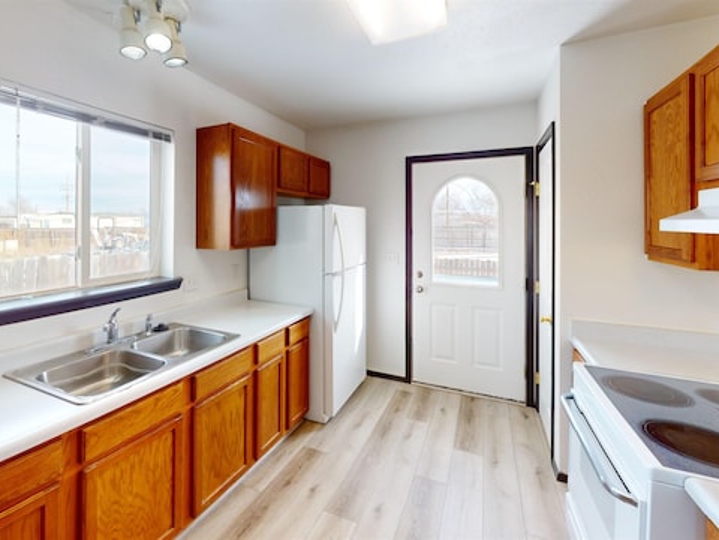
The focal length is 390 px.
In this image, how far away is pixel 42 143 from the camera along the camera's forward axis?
5.47ft

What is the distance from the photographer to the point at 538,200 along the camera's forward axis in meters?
3.07

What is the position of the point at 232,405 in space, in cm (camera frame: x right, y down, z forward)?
(-67, 71, 197)

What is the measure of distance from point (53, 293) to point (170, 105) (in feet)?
4.13

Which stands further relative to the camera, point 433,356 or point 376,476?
point 433,356

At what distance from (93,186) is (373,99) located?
6.68 ft

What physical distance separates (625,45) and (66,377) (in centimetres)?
311

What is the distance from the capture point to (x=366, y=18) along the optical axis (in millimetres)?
1838

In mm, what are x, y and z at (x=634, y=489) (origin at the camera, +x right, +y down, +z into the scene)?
(758, 612, 1155)

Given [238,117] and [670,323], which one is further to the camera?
[238,117]

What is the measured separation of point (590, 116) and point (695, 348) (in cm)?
125

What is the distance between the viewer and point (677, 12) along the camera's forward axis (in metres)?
1.92

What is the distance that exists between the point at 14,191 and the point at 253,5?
1342mm

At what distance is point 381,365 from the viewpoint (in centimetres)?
370

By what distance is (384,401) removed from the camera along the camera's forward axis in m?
3.23

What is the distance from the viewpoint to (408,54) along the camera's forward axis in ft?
7.39

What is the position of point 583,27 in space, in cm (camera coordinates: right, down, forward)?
(109, -119, 202)

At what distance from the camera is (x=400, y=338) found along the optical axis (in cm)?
360

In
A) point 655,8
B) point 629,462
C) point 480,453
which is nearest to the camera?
point 629,462

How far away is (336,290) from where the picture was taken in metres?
2.81

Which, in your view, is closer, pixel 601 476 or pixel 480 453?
pixel 601 476

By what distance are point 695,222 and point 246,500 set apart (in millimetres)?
2228

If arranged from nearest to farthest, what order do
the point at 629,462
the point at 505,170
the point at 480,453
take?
1. the point at 629,462
2. the point at 480,453
3. the point at 505,170
